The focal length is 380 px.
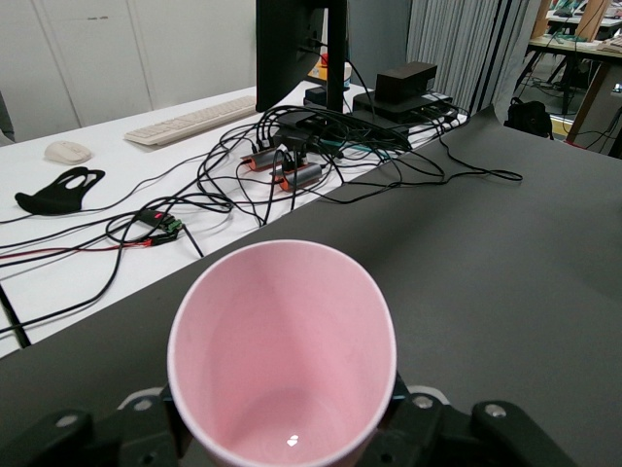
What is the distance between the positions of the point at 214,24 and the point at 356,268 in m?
2.509

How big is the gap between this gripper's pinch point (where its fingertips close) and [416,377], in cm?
30.8

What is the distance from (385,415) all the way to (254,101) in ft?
3.798

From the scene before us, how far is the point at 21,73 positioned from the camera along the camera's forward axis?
66.72 inches

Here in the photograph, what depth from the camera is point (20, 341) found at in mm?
466

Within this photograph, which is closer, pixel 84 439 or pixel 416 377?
pixel 84 439

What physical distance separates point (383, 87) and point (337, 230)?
599 millimetres

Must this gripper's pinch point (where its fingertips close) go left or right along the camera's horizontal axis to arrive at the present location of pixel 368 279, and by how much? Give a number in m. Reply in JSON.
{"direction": "right", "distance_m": 0.028}

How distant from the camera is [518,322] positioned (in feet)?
1.621

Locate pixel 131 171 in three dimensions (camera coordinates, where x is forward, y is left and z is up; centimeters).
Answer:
(82.4, 40.1, 14.5)

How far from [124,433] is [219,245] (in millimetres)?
534

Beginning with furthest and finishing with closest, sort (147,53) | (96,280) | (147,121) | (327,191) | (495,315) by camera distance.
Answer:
(147,53) → (147,121) → (327,191) → (96,280) → (495,315)

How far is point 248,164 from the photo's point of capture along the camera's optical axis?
0.847m

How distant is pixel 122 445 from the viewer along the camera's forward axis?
3.64 inches

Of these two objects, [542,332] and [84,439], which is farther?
[542,332]

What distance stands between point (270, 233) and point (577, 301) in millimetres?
470

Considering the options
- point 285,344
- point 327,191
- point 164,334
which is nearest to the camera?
point 285,344

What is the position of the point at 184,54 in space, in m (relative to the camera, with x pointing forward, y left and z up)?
(2.164, 0.752, 1.057)

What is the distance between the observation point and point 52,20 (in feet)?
5.559

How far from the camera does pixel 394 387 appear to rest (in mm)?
127

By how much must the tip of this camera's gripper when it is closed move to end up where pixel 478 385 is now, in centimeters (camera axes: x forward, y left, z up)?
(25.6, -19.5, -10.4)

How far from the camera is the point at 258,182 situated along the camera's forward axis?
789mm

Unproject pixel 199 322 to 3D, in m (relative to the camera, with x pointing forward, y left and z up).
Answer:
(0.119, 0.036, -0.027)

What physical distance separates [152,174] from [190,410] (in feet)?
2.618

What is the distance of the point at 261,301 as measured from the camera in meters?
0.139

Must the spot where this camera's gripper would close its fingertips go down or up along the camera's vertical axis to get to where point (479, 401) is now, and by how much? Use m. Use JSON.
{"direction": "down", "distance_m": 0.115}

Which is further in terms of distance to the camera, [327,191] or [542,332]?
[327,191]
